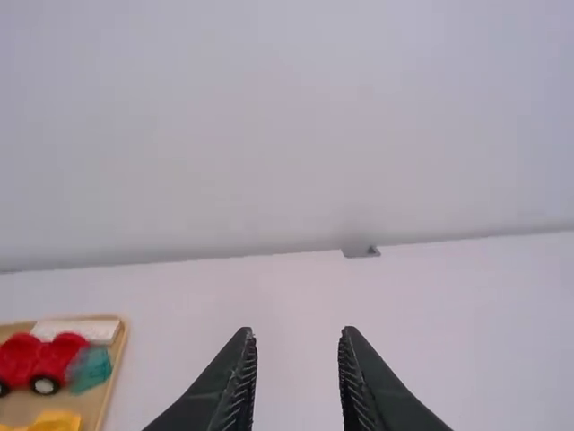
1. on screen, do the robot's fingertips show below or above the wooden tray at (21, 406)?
Above
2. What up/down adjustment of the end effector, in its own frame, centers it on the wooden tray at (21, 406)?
245 millimetres down
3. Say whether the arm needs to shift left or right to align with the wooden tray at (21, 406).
Left
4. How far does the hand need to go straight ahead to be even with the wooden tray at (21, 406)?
157 millimetres
